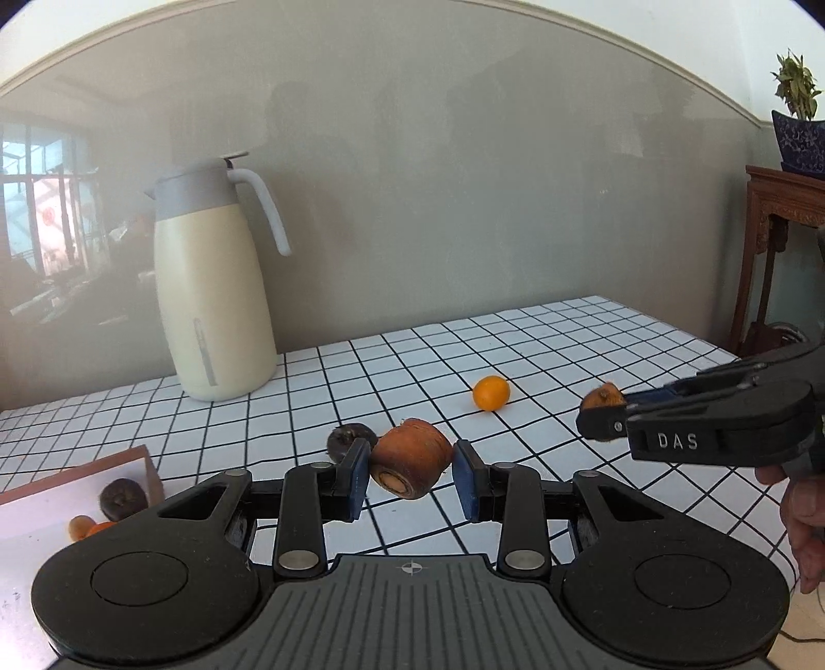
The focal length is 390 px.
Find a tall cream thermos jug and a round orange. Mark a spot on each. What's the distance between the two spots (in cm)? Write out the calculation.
Tall cream thermos jug: pixel (207, 270), depth ~ 35.5 cm
Round orange: pixel (491, 394), depth ~ 35.3 cm
Gap across the image ~ 31.2 cm
Depth gap = 35.5 - 35.3 = 0.2 cm
Straight-line distance = sqrt(gap across the image**2 + depth gap**2) = sqrt(31.2**2 + 0.2**2) = 31.2 cm
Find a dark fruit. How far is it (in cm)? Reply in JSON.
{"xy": [121, 499], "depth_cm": 22.2}
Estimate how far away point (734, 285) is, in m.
0.89
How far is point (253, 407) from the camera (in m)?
0.40
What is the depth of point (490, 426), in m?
0.34
